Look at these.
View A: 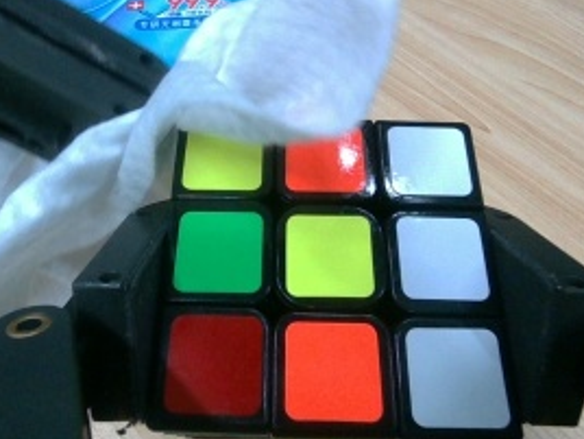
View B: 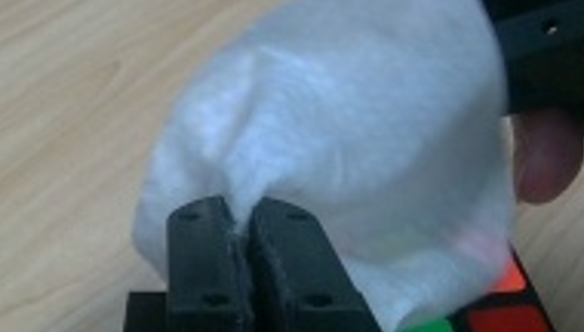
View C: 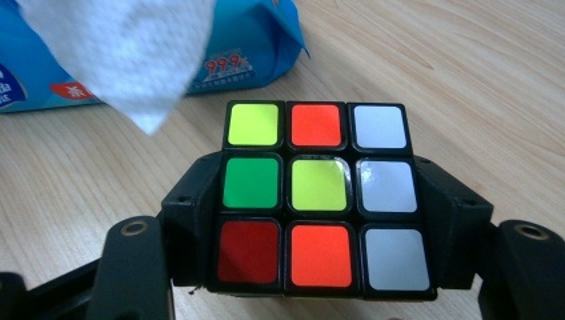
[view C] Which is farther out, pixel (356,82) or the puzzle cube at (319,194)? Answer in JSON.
{"estimate": "pixel (356,82)"}
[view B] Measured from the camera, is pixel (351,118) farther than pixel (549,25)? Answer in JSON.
{"estimate": false}
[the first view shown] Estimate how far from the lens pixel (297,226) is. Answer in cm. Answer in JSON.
{"estimate_cm": 7.7}
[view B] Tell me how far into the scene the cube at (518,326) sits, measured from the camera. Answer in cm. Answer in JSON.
{"estimate_cm": 12.3}
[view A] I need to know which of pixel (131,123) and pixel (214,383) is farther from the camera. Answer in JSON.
{"estimate": "pixel (131,123)"}
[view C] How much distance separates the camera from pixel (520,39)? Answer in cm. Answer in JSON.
{"estimate_cm": 22.6}
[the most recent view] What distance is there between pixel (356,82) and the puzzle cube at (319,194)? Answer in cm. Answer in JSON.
{"estimate_cm": 15.1}
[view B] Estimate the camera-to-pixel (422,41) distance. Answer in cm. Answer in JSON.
{"estimate_cm": 11.2}
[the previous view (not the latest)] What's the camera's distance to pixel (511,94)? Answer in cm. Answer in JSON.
{"estimate_cm": 14.8}
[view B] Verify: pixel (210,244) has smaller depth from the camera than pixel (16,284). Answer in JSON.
{"estimate": true}
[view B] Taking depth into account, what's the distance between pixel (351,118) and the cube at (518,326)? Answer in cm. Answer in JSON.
{"estimate_cm": 4.9}
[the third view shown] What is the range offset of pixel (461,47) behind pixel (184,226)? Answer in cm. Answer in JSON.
{"estimate_cm": 16.1}
